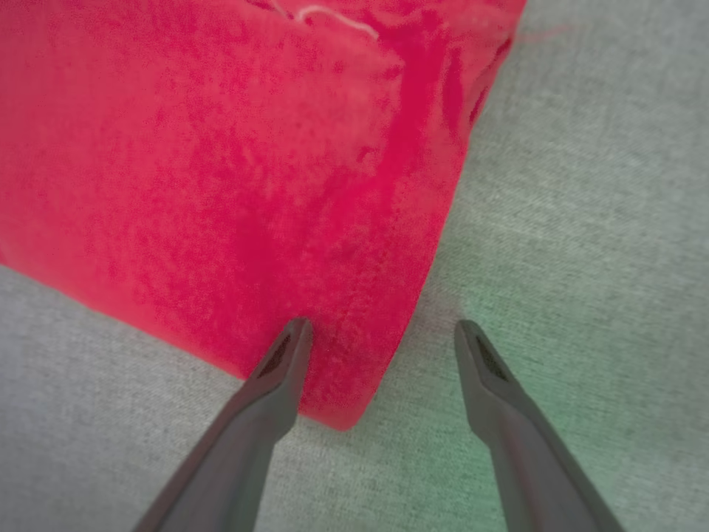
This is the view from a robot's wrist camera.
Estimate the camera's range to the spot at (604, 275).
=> 10.2 cm
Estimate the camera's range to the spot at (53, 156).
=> 11.1 cm
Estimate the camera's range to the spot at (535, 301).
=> 10.4 cm
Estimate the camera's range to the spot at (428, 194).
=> 10.2 cm
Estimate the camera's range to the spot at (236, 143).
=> 10.5 cm
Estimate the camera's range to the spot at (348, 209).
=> 10.2 cm
